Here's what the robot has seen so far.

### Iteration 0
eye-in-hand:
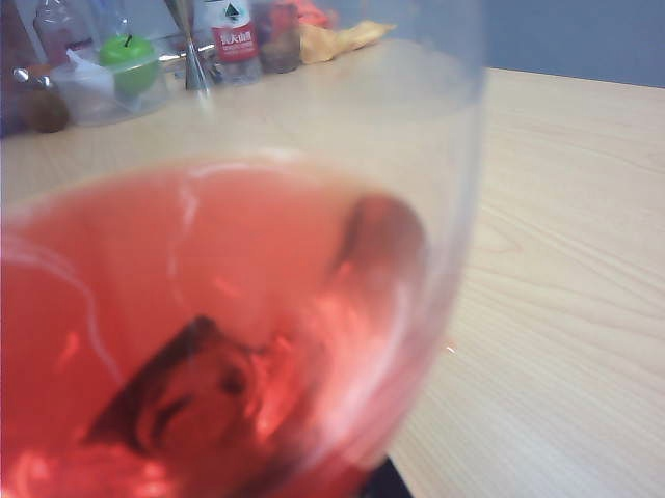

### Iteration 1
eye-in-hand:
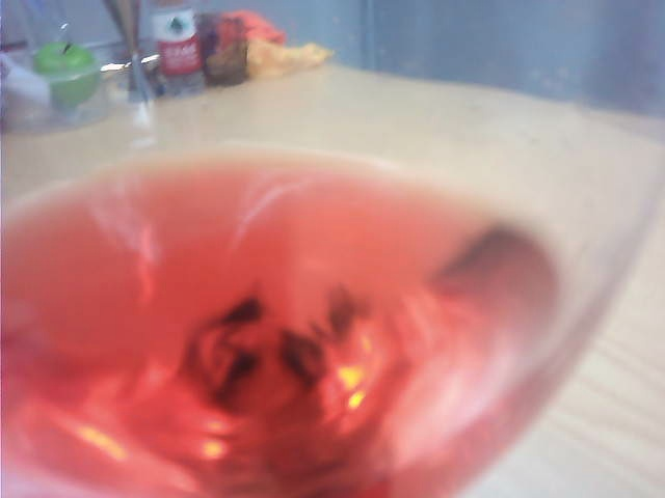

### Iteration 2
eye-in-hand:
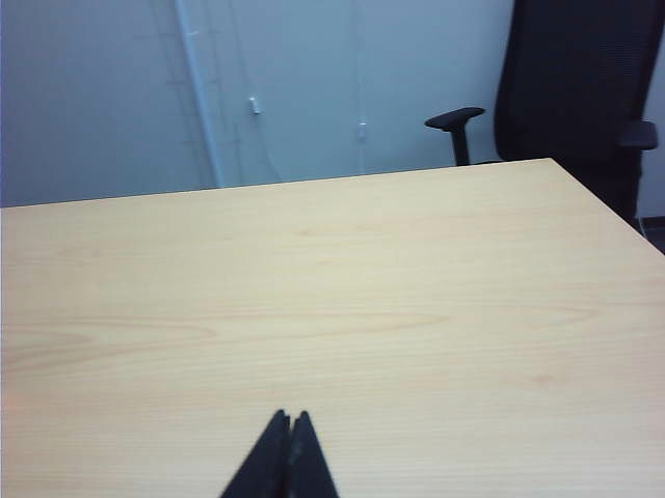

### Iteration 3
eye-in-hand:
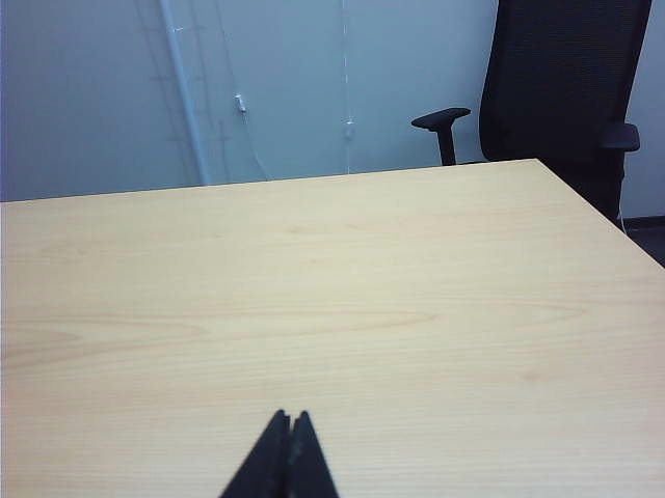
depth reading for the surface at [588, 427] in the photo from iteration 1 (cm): 19.5
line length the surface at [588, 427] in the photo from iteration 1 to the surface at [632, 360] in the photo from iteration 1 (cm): 4.9
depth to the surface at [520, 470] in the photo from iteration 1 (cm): 18.1
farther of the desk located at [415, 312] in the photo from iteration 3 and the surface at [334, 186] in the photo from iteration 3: surface at [334, 186] in the photo from iteration 3
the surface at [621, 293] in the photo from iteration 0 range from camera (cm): 23.8
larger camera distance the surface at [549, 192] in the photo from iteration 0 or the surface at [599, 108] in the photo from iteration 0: surface at [599, 108] in the photo from iteration 0
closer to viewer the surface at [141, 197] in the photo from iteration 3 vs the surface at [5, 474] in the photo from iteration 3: surface at [5, 474] in the photo from iteration 3
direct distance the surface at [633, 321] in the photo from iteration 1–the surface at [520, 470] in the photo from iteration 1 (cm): 11.5
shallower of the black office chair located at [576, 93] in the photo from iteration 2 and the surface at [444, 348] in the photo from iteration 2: surface at [444, 348] in the photo from iteration 2
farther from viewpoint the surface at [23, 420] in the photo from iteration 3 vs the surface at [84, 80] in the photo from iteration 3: surface at [84, 80] in the photo from iteration 3
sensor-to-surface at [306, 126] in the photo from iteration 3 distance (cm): 175.9
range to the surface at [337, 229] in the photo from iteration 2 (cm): 55.5
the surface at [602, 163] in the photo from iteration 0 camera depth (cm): 36.9
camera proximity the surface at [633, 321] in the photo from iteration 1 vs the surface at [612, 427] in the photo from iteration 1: surface at [612, 427] in the photo from iteration 1
